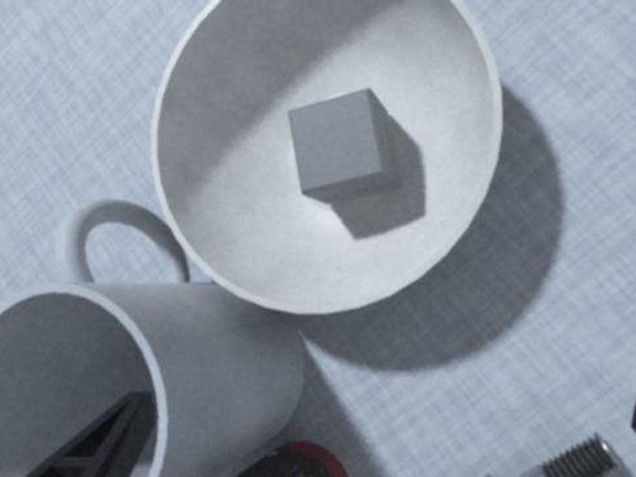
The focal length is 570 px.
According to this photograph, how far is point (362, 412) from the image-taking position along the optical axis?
0.263m

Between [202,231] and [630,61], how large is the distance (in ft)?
0.649

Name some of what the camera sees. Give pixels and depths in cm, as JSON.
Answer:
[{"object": "mug", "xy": [93, 361], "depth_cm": 25.5}, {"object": "cube", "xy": [345, 147], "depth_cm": 23.1}, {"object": "bowl", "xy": [251, 157], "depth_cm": 28.1}]

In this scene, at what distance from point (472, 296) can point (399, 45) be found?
11.7 centimetres

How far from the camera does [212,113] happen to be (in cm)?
27.1

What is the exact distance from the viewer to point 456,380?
24.9 centimetres

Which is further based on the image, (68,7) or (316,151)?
(68,7)

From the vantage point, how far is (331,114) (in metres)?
0.234

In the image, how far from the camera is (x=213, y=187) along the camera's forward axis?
10.62 inches

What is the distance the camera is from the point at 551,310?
0.238 meters

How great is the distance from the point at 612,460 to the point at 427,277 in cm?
10.2

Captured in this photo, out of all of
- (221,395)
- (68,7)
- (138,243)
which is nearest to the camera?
(221,395)

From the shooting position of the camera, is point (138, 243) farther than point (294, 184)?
Yes

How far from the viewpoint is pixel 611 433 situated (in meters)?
0.227

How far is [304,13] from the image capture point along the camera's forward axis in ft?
0.850

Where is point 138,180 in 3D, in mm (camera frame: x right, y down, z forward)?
(-97, -31, 314)

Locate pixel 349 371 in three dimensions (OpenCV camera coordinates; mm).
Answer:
(15, 63, 266)

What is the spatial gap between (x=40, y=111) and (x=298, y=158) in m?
0.189
